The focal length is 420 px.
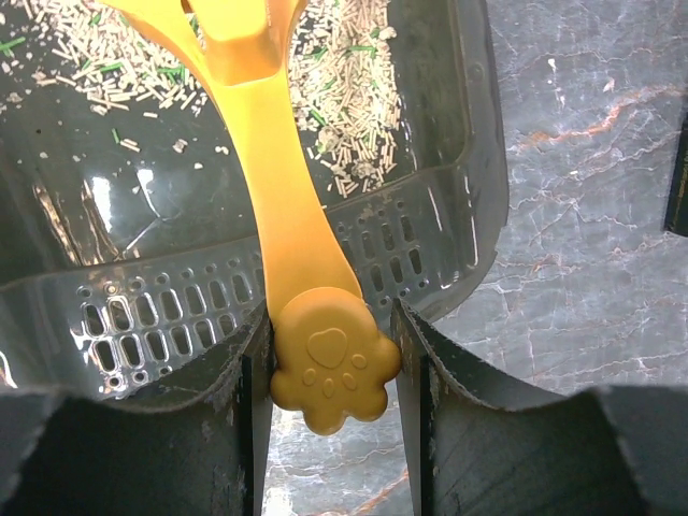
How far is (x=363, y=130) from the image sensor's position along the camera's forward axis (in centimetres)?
25.2

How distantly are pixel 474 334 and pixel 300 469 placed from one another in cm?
14.9

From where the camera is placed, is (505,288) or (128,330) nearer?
(128,330)

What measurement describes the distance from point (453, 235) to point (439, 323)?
106 millimetres

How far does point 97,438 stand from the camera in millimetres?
42

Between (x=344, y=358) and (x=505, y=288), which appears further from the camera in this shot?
(x=505, y=288)

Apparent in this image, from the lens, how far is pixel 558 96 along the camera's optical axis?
28.1cm

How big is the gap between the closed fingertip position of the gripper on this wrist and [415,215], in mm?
69

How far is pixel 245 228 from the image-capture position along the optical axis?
245 millimetres

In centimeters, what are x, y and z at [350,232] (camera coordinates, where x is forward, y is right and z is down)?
(19.3, 0.4, -1.2)

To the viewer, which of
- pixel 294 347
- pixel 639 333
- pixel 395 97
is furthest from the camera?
pixel 639 333

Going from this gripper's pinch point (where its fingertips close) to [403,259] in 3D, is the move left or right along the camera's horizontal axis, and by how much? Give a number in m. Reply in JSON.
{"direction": "right", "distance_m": 0.031}

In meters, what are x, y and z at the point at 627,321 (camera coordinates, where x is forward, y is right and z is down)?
(0.318, 0.218, 0.049)

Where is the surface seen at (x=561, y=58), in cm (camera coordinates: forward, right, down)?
(27.7, 14.6, -13.3)

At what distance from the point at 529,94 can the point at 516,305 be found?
0.471 ft

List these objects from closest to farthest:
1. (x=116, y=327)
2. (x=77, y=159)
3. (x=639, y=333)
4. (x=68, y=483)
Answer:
(x=68, y=483)
(x=116, y=327)
(x=77, y=159)
(x=639, y=333)

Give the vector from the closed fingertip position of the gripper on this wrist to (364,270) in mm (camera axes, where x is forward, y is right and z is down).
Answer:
(44, 13, -13)

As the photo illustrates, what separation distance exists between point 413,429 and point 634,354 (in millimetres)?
301

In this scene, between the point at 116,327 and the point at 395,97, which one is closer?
the point at 116,327

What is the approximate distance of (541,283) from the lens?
29.8 cm

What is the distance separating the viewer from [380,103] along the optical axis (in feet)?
0.825

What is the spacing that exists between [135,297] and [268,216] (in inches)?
3.51

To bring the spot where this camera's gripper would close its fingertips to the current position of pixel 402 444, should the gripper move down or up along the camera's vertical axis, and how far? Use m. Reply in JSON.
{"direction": "down", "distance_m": 0.111}

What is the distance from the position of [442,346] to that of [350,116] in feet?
0.599

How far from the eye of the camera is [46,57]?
0.698ft

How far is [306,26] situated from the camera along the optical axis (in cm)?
23.6

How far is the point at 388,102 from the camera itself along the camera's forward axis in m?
0.252
